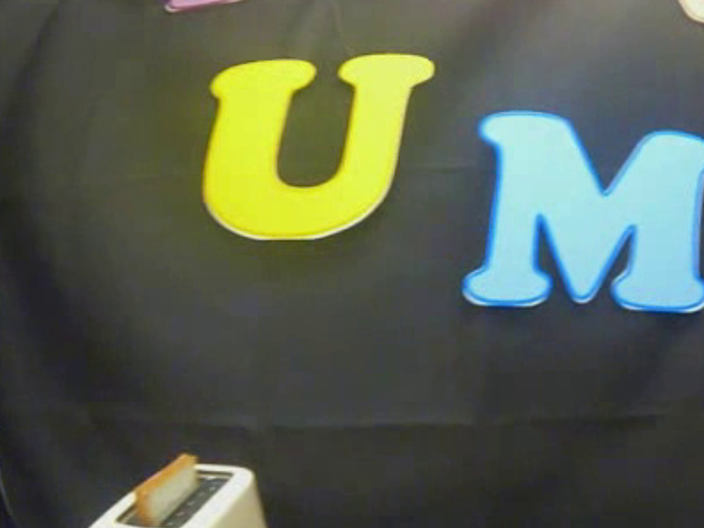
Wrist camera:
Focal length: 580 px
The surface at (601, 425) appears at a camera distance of 0.70 m.
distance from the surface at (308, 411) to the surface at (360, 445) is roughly 0.09 m
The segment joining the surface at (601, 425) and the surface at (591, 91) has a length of 0.55 m.
